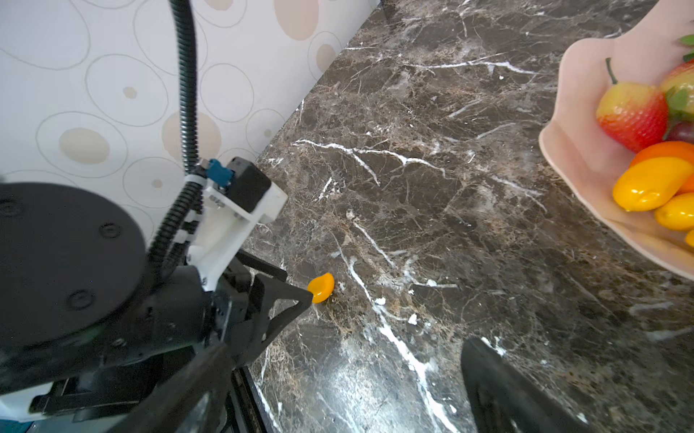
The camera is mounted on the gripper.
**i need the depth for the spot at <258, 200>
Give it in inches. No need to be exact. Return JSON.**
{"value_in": 8}

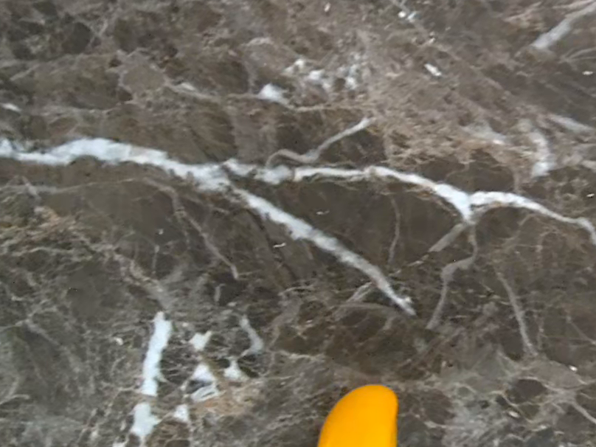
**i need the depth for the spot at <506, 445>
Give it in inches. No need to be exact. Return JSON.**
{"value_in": 7}

